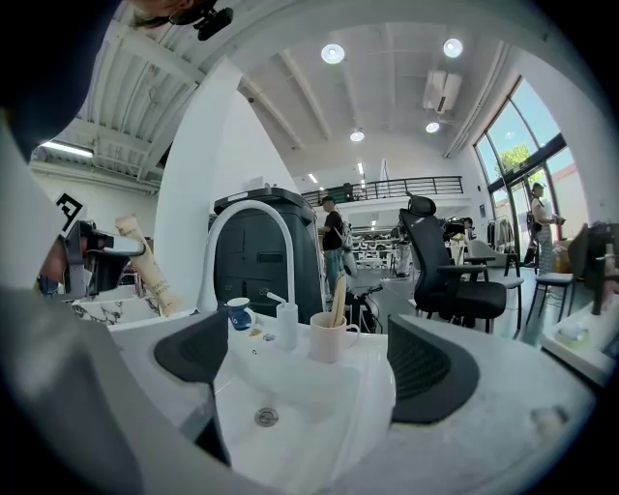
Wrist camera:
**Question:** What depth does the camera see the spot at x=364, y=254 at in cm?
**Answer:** About 496.1 cm.

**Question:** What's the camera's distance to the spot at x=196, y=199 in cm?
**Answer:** Looks like 63.8 cm.

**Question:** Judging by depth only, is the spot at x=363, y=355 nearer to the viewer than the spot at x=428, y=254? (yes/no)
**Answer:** Yes

